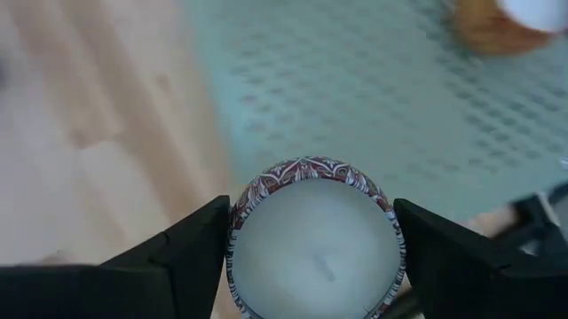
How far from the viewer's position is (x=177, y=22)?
1.001 feet

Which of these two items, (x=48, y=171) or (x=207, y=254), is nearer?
(x=207, y=254)

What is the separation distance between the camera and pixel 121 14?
299 millimetres

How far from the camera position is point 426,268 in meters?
0.09

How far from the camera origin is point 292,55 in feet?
1.03

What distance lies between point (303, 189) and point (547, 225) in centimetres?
38.7

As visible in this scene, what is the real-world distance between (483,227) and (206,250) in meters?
0.35

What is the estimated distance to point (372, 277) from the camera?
9.1cm

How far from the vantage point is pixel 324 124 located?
0.31 meters

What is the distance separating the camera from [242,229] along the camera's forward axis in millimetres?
86

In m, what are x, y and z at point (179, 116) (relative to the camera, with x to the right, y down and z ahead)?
(-0.107, -0.045, 0.295)

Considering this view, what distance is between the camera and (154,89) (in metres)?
0.30

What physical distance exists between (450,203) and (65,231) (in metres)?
0.39

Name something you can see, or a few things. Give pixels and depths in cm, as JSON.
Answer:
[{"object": "round tealight", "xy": [311, 247], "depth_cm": 8.8}]

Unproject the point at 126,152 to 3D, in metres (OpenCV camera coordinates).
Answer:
(-0.155, -0.007, 0.282)

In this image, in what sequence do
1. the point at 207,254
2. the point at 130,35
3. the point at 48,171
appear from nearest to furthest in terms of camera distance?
the point at 207,254, the point at 48,171, the point at 130,35

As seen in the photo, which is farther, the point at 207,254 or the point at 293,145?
the point at 293,145
